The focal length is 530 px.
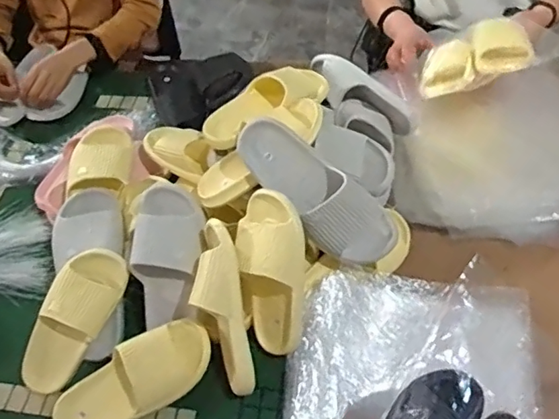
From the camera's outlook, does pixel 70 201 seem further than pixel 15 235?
No

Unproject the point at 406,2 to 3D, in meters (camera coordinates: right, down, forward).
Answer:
(0.311, -0.507, 1.305)

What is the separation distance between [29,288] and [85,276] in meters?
0.212

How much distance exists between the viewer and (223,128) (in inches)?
35.36

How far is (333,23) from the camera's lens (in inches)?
83.93

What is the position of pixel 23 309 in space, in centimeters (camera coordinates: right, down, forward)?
(-45.4, 17.7, 94.8)

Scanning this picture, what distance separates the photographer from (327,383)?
743mm

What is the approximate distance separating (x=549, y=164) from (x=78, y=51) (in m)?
0.974

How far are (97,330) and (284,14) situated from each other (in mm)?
1777

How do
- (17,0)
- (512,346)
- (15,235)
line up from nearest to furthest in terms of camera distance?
(512,346) → (15,235) → (17,0)

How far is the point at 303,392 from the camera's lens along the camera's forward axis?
74.7 cm

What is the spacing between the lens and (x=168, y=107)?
108.7cm

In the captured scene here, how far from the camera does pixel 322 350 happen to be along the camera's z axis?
0.761 metres

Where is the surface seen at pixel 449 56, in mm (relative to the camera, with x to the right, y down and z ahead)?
(306, -275, 959)

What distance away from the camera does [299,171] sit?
2.639 ft

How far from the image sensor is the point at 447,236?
0.913m

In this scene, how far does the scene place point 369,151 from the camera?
0.875 meters

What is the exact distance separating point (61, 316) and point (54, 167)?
0.340 m

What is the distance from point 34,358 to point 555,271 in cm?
83.7

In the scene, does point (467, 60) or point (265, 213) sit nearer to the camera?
point (265, 213)

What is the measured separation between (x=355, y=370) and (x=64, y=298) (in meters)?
0.435

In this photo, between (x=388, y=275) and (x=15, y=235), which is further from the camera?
(x=15, y=235)

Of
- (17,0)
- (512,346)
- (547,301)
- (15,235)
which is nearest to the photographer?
(512,346)
